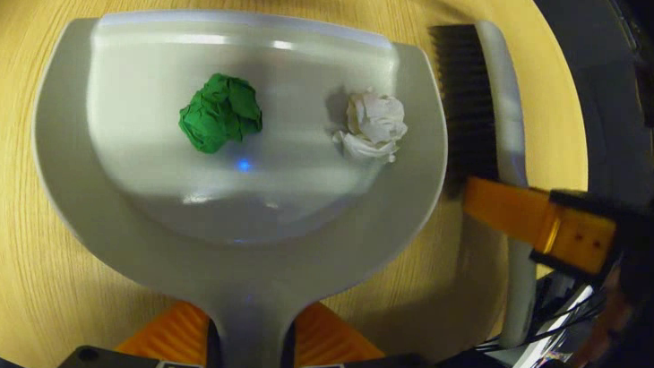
1. Taking depth into account, what's the distance between point (20,242) and point (120,205)? Answer in centimeters. Tell me briefly.
Straight line: 8.3 centimetres.
2. So is point (134,115) further from the camera than 20 centimetres, would you say?
nope
3. Is it more than 13 centimetres from the camera to point (359,312)?
yep
4. How far is point (120,205) from me, looking through this camera? Answer in centimeters. Tell me briefly.
Looks like 11.4 centimetres.
